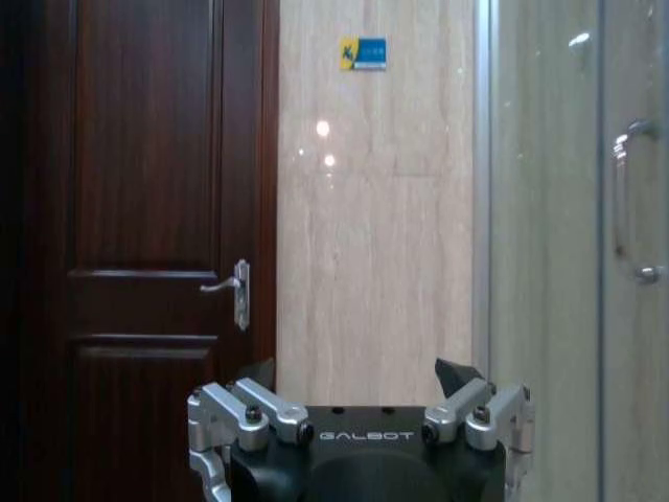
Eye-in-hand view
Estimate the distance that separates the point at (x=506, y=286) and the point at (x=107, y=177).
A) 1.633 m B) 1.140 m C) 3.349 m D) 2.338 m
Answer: B
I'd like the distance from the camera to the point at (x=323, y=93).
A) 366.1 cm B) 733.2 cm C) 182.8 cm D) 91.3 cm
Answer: D
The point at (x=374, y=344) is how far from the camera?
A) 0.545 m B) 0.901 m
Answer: B
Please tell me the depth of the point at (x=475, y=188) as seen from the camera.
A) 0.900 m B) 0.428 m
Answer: A
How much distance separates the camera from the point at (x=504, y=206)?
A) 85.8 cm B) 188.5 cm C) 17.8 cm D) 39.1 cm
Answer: A
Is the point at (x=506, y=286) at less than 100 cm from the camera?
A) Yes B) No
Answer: A
